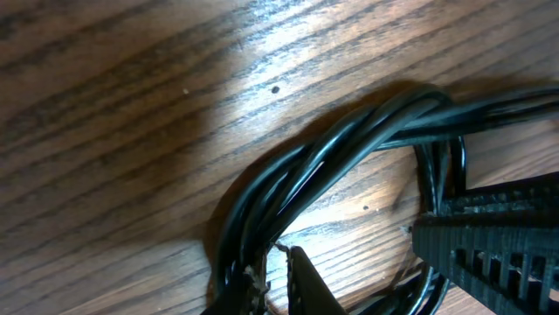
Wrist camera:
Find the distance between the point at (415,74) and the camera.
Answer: 0.096 meters
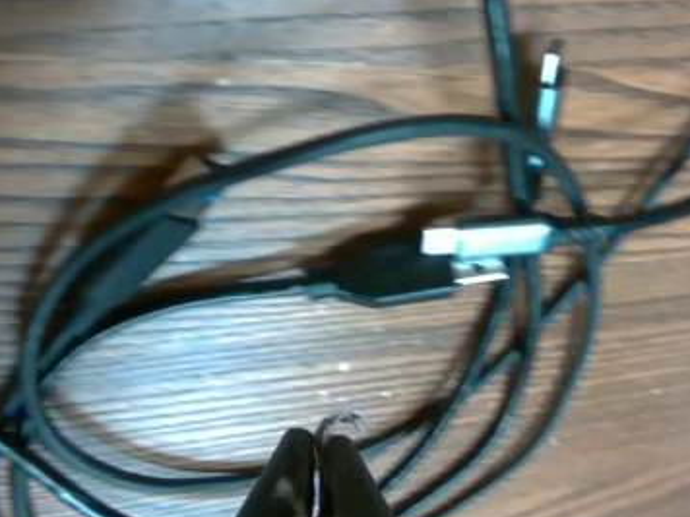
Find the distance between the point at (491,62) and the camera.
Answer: 0.143 meters
